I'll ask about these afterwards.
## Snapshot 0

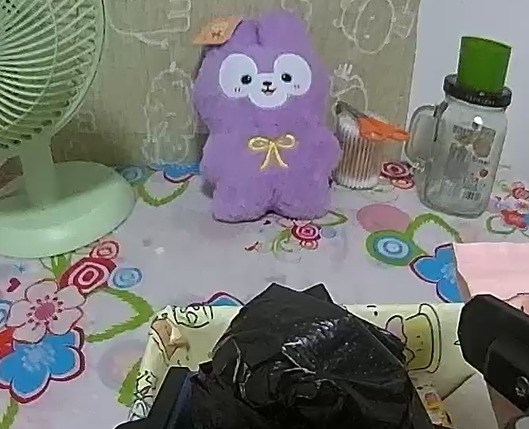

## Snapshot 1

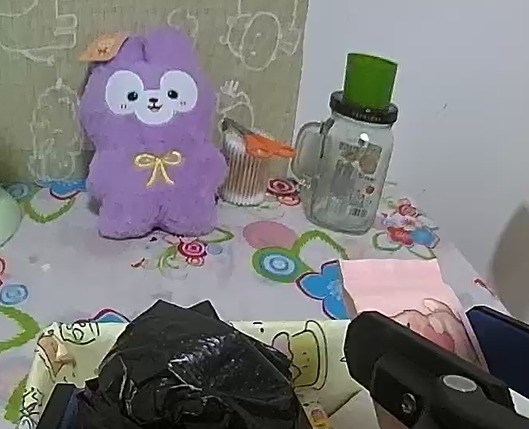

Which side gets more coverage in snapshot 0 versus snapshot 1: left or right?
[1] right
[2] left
2
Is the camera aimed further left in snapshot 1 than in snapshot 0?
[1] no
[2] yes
1
